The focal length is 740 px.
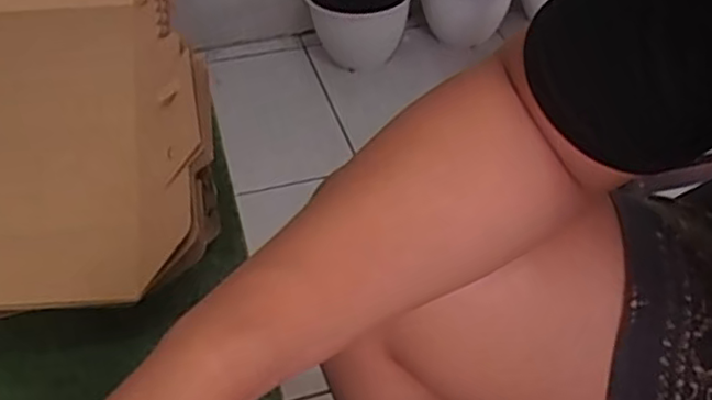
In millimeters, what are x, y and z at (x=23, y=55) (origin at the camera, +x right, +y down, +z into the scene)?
(-290, -126, 669)

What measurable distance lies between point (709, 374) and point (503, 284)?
0.13 m

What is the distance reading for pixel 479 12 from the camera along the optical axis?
4.754ft

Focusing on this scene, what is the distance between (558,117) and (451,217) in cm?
8.1

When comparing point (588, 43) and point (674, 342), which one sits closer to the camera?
point (588, 43)

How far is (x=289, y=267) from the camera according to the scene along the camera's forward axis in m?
0.32

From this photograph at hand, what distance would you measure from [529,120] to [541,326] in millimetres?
135

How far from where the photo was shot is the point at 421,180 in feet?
1.19

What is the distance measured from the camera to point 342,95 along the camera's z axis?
1.47m

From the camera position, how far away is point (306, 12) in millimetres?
1534

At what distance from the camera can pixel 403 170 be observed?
36.2cm

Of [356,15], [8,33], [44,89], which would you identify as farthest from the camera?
[356,15]

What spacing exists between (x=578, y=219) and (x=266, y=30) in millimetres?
1174

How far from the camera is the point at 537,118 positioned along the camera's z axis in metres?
0.38

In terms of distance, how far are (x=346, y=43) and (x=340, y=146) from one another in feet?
0.78

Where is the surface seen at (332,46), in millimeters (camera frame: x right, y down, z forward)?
(-43, -287, 1415)

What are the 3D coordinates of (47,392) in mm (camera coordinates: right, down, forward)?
(-196, 123, 479)

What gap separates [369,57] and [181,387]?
1221mm

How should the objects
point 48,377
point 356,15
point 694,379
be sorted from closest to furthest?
point 694,379 → point 48,377 → point 356,15

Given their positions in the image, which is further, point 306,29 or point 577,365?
point 306,29

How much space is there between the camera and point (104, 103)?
591mm

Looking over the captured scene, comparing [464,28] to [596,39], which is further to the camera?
[464,28]

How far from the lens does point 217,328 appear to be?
297mm
